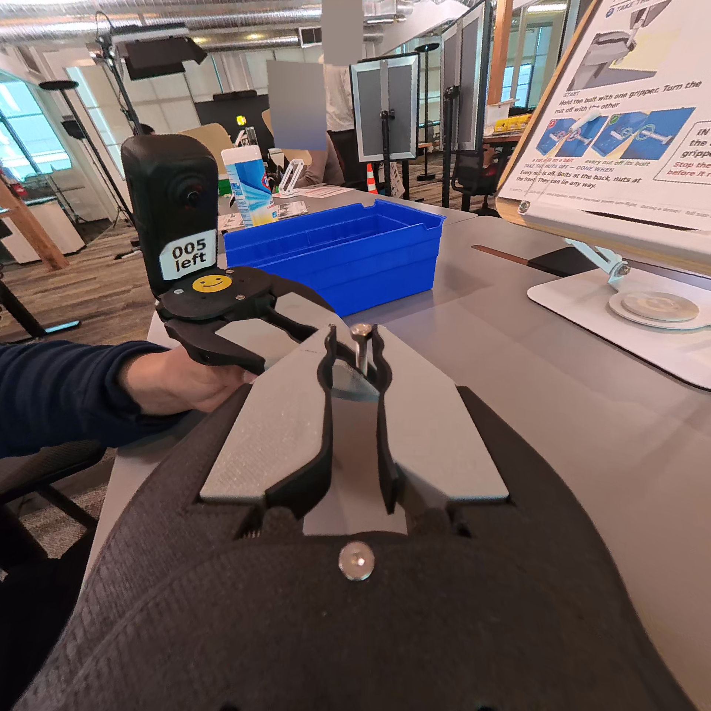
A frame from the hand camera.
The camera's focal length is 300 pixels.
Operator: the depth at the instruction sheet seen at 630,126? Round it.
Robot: 0.25m
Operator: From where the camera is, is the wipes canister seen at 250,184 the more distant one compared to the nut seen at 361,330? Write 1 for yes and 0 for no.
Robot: 1
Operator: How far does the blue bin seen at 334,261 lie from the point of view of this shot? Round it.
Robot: 0.36m
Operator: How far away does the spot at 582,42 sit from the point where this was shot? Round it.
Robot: 0.30m
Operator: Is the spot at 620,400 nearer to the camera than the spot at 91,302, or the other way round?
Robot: the spot at 620,400
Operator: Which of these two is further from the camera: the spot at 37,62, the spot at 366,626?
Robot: the spot at 37,62
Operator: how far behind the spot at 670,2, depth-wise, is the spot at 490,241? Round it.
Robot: 0.35m
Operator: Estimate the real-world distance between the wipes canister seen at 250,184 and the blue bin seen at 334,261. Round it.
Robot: 0.46m
